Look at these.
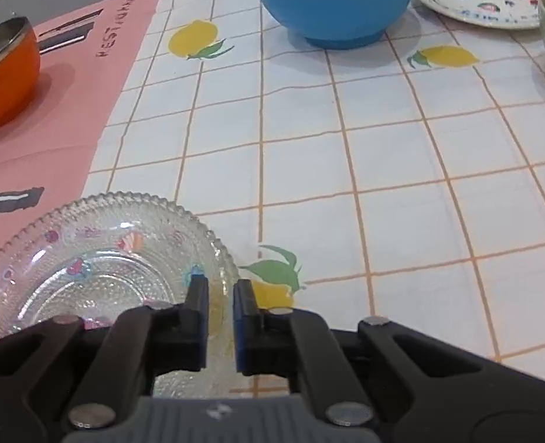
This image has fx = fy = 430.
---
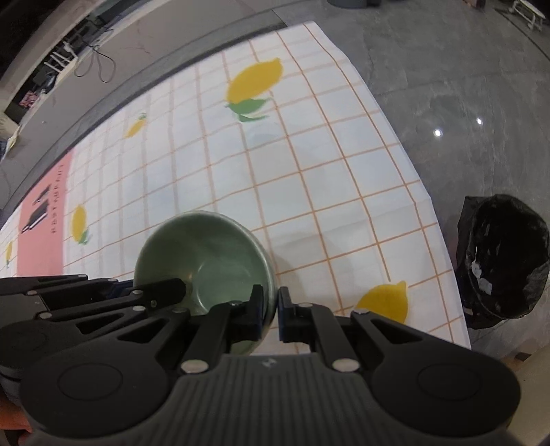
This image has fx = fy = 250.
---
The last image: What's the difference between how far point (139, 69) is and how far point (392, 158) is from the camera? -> 848 mm
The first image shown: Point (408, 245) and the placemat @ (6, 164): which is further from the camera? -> the placemat @ (6, 164)
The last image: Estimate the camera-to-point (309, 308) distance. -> 98 mm
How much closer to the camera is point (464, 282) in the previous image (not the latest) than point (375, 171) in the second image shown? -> 63 mm
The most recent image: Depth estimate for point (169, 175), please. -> 308 mm
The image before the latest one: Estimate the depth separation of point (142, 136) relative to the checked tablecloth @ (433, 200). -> 80 mm
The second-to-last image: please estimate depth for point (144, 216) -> 189 mm
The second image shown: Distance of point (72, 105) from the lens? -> 1061 mm
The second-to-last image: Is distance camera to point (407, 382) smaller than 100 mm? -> yes
